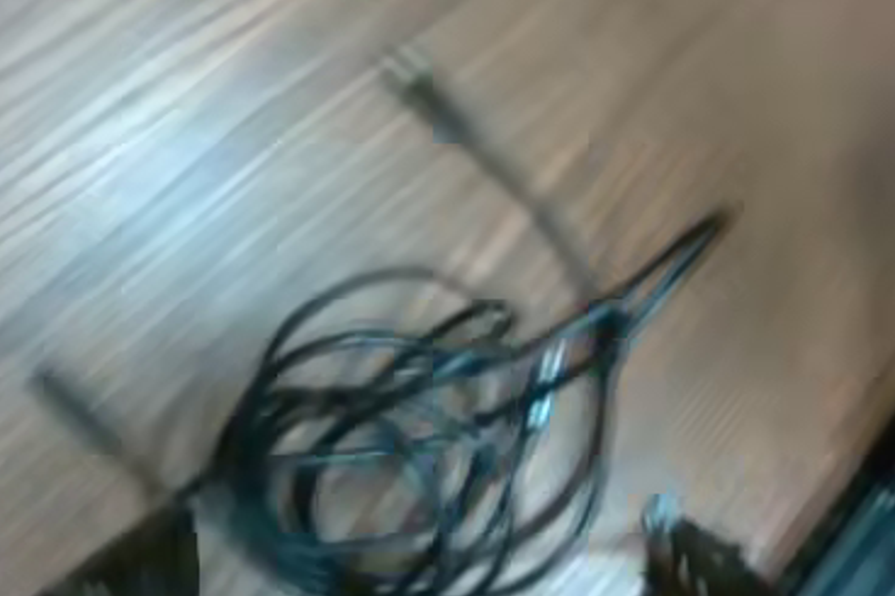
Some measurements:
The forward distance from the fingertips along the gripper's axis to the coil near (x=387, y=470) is 17 cm.
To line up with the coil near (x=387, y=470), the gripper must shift left.
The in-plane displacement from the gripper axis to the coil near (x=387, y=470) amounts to 2 cm left and 13 cm down.
